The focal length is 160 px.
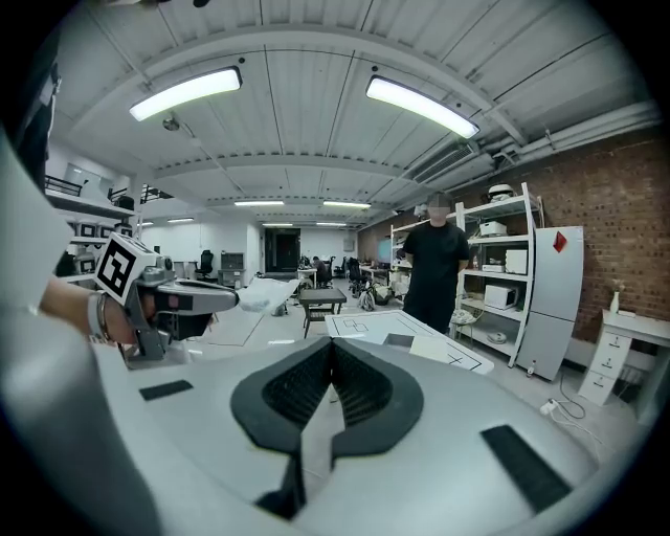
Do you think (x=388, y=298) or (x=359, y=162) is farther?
(x=388, y=298)

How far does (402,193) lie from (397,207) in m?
0.788

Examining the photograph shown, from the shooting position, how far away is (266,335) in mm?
2220

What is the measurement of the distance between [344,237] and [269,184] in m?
3.226

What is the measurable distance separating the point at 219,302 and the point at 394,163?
3266 millimetres

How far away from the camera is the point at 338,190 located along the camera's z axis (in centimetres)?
386.0

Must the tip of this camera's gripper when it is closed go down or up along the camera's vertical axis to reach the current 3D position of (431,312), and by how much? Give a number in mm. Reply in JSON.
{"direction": "down", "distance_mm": 402}

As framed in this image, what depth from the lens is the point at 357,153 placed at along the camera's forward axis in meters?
2.311

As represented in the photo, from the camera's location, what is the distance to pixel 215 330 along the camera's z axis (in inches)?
84.06

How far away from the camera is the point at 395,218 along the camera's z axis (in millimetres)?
4745

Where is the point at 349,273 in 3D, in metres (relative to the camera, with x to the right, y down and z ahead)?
(0.543, 0.384, 5.637)

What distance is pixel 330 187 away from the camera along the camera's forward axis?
3.726 meters

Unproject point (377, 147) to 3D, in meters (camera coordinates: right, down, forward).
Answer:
(0.678, -1.815, 2.104)

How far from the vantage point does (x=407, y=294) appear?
1.468 metres

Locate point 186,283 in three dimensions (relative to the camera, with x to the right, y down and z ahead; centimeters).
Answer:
(-22.3, 3.1, 18.8)

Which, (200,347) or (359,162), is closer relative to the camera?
(200,347)

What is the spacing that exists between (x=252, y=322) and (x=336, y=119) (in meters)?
3.431

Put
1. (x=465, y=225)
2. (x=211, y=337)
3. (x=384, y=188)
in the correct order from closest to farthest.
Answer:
(x=211, y=337)
(x=465, y=225)
(x=384, y=188)

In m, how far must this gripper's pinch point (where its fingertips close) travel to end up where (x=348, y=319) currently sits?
0.987

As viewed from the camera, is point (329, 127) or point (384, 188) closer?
point (329, 127)

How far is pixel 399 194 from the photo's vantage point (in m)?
3.895

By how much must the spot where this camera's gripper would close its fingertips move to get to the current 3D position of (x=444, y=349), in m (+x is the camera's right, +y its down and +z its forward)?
(0.437, 0.283, 0.391)

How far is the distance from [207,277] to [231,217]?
2244mm

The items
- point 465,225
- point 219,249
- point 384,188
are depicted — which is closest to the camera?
point 465,225

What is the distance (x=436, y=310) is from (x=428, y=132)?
2276mm

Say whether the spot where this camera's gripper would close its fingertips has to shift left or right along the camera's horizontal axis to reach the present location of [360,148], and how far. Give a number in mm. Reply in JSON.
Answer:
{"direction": "right", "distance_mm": 428}

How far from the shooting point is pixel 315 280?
4.920m
